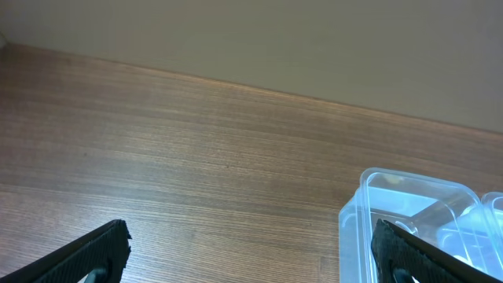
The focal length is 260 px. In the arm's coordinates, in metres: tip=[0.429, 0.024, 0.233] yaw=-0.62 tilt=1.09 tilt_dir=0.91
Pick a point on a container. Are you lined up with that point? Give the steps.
Container: at (437, 209)
Going straight down, the gripper lands: below the image
Offset right in the image: about 0.254 m
Offset up in the image: about 0.093 m
Image right, in the arm's axes = (cos(yaw), sin(yaw)) = (cos(-0.62), sin(-0.62)) = (0.814, -0.581)
Image up, in the arm's axes = (-sin(yaw), cos(yaw)) = (0.581, 0.814)
Move = offset right * image right + offset up * image up = 0.254 * (0.814, -0.581) + 0.093 * (0.581, 0.814) = (0.261, -0.072) m
Goal = tip + move = (0.429, 0.024) + (0.261, -0.072) = (0.690, -0.048) m
Distance to move = sqrt(0.261^2 + (-0.072)^2) = 0.271 m
Lined up (within 0.02 m)? 0.271 >= 0.02, so no
